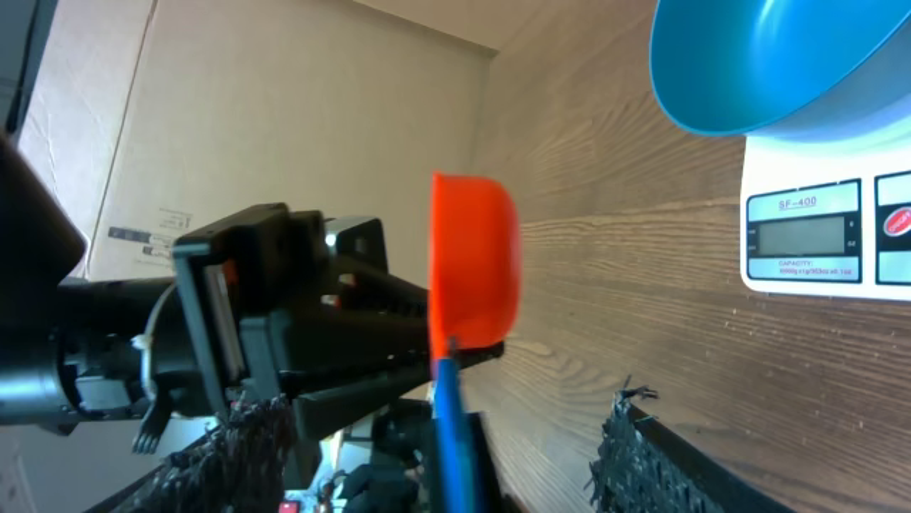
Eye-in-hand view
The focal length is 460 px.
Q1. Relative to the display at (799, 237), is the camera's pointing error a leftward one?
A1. yes

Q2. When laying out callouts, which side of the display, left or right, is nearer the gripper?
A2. left

